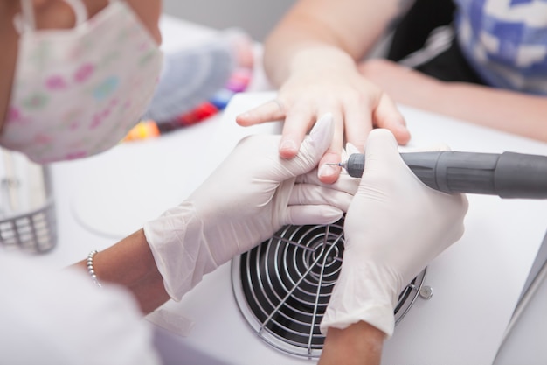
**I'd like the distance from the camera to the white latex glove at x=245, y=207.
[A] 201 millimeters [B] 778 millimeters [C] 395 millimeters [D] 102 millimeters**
[B]

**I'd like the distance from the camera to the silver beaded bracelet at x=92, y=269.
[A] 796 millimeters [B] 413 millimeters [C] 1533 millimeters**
[A]

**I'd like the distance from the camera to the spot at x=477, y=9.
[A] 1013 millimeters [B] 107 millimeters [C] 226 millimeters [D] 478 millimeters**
[A]

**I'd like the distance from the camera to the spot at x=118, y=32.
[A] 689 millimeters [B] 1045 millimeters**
[A]

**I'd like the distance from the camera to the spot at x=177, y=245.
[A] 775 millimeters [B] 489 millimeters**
[A]

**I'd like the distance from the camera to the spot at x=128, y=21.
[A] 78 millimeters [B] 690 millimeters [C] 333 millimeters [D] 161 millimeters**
[B]

